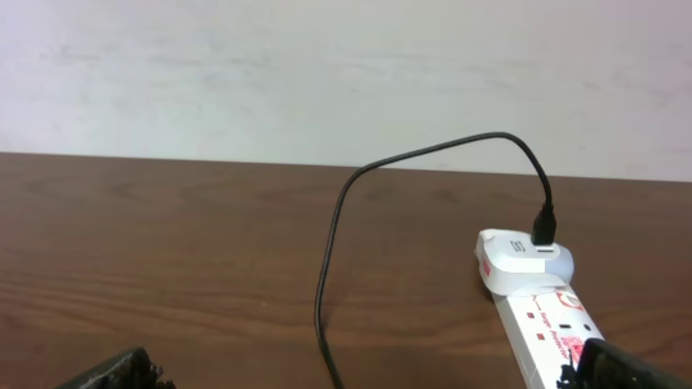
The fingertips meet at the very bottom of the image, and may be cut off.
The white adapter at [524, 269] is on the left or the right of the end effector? right
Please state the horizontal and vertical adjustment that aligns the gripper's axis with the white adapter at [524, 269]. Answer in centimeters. right 13.1 cm, down 9.3 cm
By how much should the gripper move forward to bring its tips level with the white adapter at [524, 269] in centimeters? 21.5 cm
